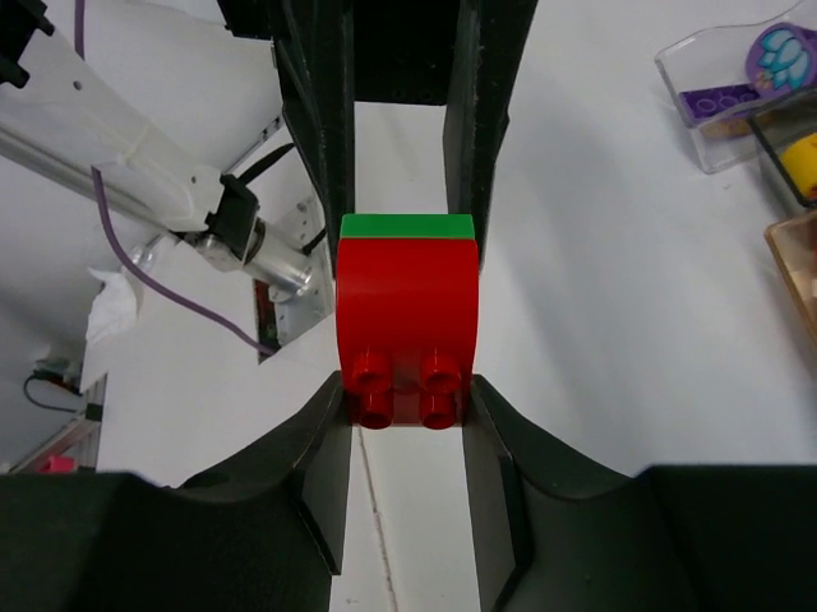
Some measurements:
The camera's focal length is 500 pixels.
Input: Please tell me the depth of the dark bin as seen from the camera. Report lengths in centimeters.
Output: 32.0 cm
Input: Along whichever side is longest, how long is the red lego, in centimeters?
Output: 5.4 cm
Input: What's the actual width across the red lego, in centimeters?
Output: 3.0 cm
